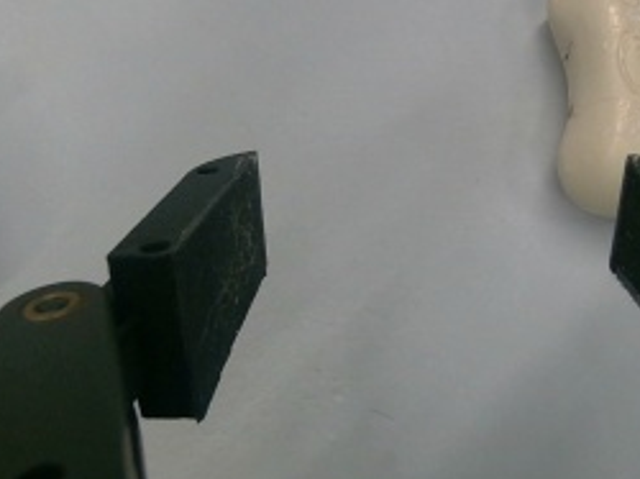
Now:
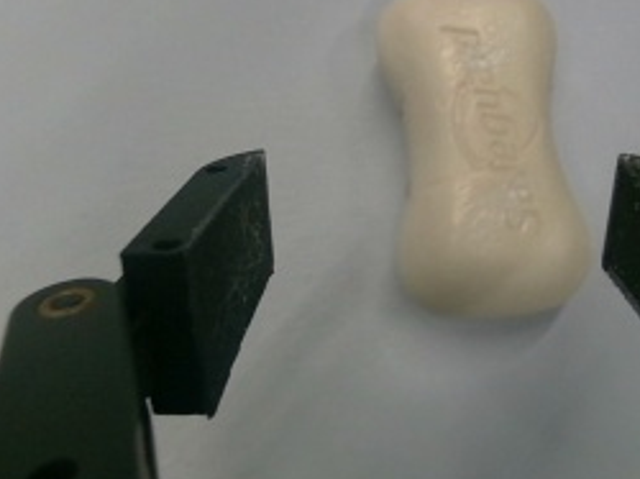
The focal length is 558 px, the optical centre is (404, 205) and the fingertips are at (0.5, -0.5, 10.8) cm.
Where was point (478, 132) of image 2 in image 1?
[636, 67]
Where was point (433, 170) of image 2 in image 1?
[599, 92]
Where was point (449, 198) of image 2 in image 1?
[613, 112]
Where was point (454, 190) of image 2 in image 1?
[617, 106]
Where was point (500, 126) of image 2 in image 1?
out of view
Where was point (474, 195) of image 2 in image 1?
[633, 111]
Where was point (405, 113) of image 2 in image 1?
[572, 54]
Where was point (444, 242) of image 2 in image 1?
[608, 142]
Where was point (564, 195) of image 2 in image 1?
out of view
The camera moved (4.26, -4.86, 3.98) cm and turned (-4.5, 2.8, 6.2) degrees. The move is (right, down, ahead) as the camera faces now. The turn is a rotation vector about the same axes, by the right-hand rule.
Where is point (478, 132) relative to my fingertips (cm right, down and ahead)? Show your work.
In image 1: (636, 67)
Lens distortion: small
With the camera's turn undone = (636, 67) rotated by (4.5, -2.8, -6.2) degrees = (591, -1)
Disparity in y = -1 − 132 = -133 px
Pixels from centre = -1 − 205 = -206 px
Depth = (focal length × move down − pixels from centre × move ahead) / disparity = (558 × (-4.86) − (-206) × 3.98) / (-133) = (-2711.88 − (-819.88)) / (-133) = -1892 / (-133) = 14.2 cm
Right of the camera = (x − centre x) × depth / focal length = (478 − 404) × 14.2 / 558 = 1.9 cm
Down from the camera = (y − centre y) × depth / focal length = (132 − 205) × 14.2 / 558 = -1.9 cm
From the fingertips = (right, down, depth) − fingertips = (1.9, -1.9, 14.2) − (0.5, -0.5, 10.8) = (1.4, -1.4, 3.4) cm
Is that point where the fingertips would close? no
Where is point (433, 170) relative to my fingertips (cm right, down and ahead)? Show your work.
In image 1: (599, 92)
Lens distortion: small
With the camera's turn undone = (599, 92) rotated by (4.5, -2.8, -6.2) degrees = (557, 28)
Disparity in y = 28 − 170 = -142 px
Pixels from centre = 28 − 205 = -177 px
Depth = (focal length × move down − pixels from centre × move ahead) / disparity = (558 × (-4.86) − (-177) × 3.98) / (-142) = (-2711.88 − (-704.46)) / (-142) = -2007.42 / (-142) = 14.1 cm
Right of the camera = (x − centre x) × depth / focal length = (433 − 404) × 14.1 / 558 = 0.7 cm
Down from the camera = (y − centre y) × depth / focal length = (170 − 205) × 14.1 / 558 = -0.9 cm
From the fingertips = (right, down, depth) − fingertips = (0.7, -0.9, 14.1) − (0.5, -0.5, 10.8) = (0.2, -0.4, 3.3) cm
Is that point where the fingertips would close? no
